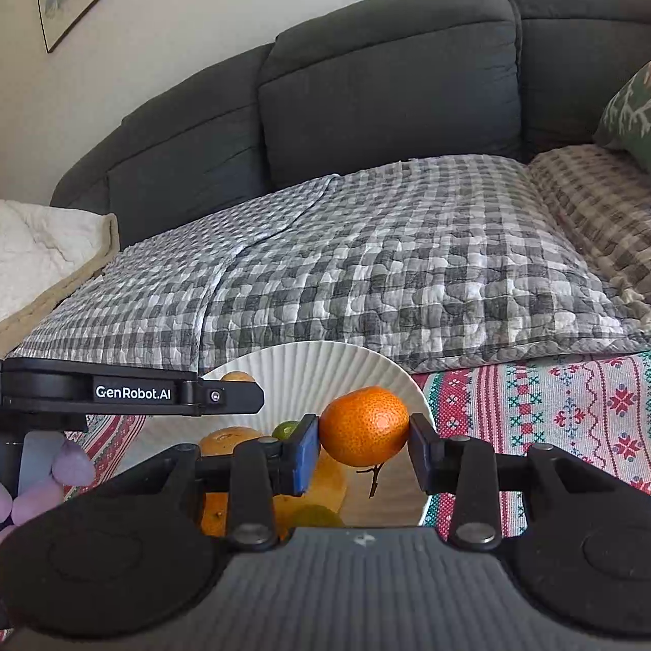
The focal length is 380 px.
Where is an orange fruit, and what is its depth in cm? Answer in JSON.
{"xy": [364, 426], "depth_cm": 12.9}
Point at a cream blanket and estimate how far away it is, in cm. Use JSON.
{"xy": [47, 251], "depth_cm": 94.2}
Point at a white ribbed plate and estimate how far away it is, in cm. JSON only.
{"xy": [305, 375], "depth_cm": 25.6}
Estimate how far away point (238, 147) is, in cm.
79.2
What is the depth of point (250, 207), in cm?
70.3
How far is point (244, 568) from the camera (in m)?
0.047
